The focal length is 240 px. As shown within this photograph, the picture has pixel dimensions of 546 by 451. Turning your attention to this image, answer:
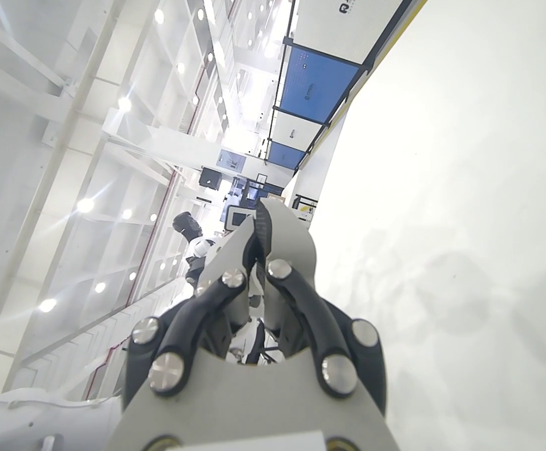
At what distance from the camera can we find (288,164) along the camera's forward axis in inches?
237.91

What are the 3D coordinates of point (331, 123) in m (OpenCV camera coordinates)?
(1.016, -1.742, 3.820)

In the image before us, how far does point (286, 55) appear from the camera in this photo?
280.1 cm

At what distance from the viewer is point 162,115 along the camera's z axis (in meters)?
6.930

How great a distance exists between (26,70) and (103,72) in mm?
1456

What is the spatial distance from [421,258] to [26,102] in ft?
23.606

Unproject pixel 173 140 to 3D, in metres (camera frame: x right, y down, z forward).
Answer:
(-2.620, -2.292, 5.747)

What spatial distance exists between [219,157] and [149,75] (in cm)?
326.7

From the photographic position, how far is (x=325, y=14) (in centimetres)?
226.1

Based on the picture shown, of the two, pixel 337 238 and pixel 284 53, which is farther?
pixel 284 53

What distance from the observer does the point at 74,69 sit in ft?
16.548

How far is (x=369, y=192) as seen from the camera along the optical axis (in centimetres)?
37.0

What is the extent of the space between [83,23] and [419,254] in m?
8.313

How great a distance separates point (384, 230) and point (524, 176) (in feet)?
0.482

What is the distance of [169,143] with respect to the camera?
5.745 metres

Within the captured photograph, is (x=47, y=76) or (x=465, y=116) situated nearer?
(x=465, y=116)

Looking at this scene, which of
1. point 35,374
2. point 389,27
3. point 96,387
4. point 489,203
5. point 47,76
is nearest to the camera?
point 489,203

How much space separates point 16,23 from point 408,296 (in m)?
7.356

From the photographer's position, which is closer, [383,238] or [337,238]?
[383,238]

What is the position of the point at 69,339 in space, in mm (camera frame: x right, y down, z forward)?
(-6229, 3479, 6554)

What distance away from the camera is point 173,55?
648.8 centimetres

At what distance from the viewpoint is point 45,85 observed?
15.122 feet

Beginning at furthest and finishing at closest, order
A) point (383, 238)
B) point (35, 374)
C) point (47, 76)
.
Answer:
point (35, 374) → point (47, 76) → point (383, 238)
